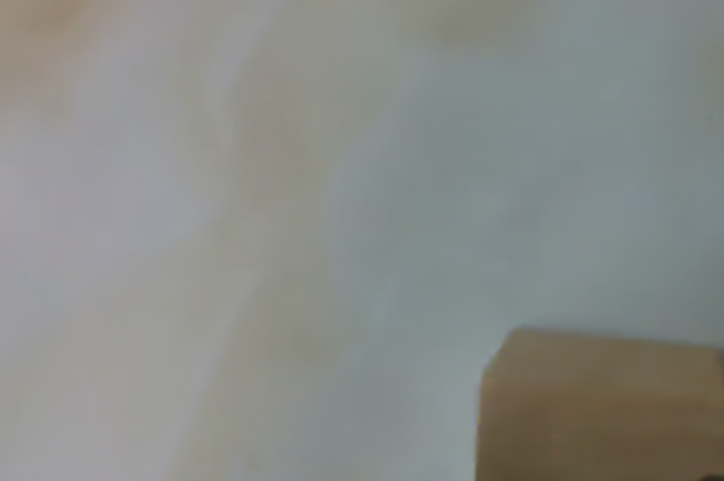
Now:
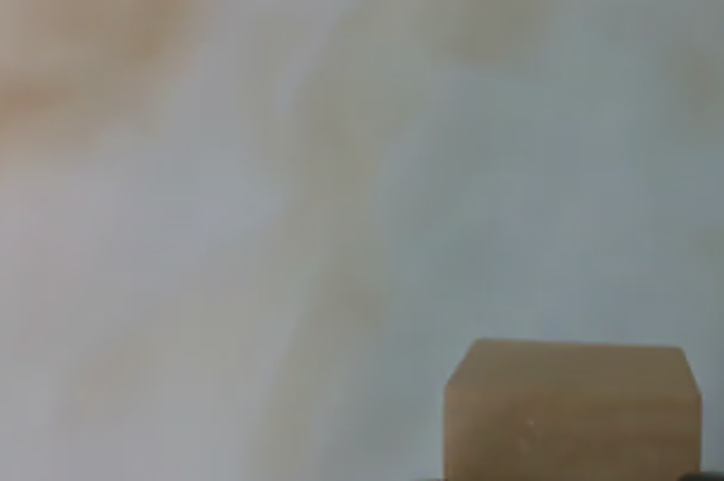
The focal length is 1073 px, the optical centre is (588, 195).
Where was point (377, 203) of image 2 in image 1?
[340, 212]
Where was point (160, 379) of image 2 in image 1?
[74, 416]
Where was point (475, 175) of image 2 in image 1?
[459, 181]
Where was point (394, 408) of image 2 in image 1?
[353, 460]
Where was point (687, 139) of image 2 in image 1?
[717, 146]
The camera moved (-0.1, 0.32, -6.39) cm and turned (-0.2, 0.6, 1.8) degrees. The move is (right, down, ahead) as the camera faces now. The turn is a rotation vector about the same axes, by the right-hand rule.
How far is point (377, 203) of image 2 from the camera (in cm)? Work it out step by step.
Match in image 1: (340, 212)
Lens distortion: small
With the camera's turn undone = (340, 212) rotated by (0.2, -0.6, -1.8) degrees = (329, 216)
Shift in x = 329 - 377 = -48 px
Pixels from centre = 329 - 588 = -259 px
Depth = (focal length * move right - pixels from centre * move ahead) / shift = (1073 * (-0.1) - (-259) * (-6.39)) / (-48) = (-107.3 - 1655.01) / (-48) = -1762.31 / (-48) = 36.7 cm
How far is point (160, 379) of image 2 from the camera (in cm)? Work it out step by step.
Match in image 1: (74, 416)
Lens distortion: small
With the camera's turn undone = (74, 416) rotated by (0.2, -0.6, -1.8) degrees = (68, 429)
Shift in x = 68 - 160 = -92 px
Pixels from centre = 68 - 588 = -520 px
Depth = (focal length * move right - pixels from centre * move ahead) / shift = (1073 * (-0.1) - (-520) * (-6.39)) / (-92) = (-107.3 - 3322.8) / (-92) = -3430.1 / (-92) = 37.3 cm
